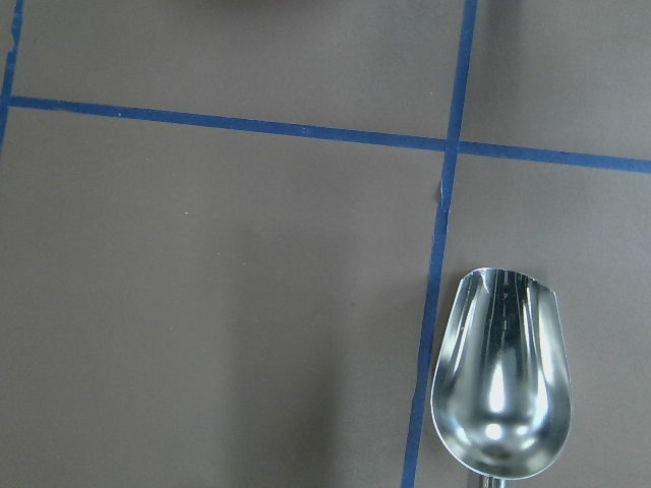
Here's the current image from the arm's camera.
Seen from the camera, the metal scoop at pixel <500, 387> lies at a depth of 351 millimetres.
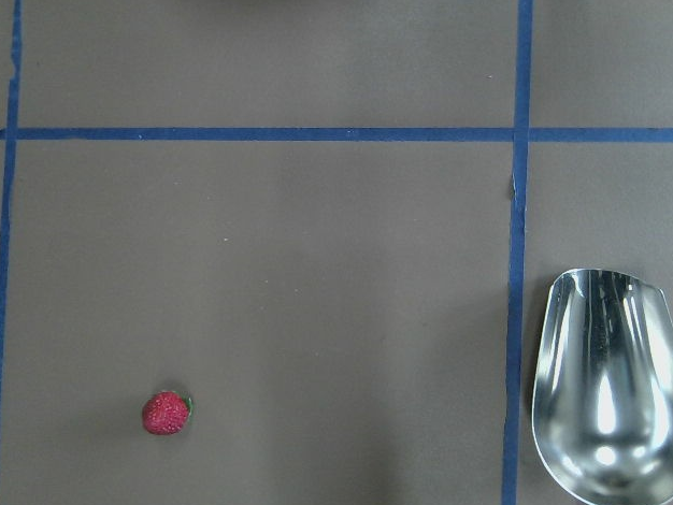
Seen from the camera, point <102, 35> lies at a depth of 396 millimetres.
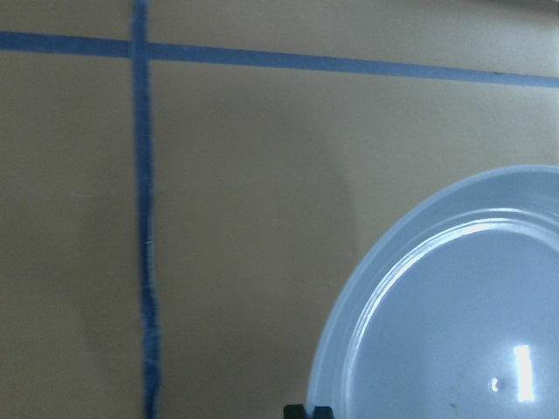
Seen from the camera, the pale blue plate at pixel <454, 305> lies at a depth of 185 millimetres.
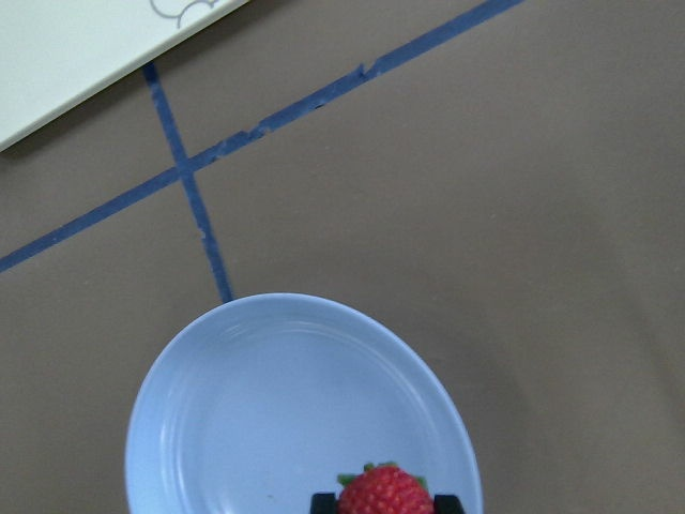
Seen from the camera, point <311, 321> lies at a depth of 275 millimetres.
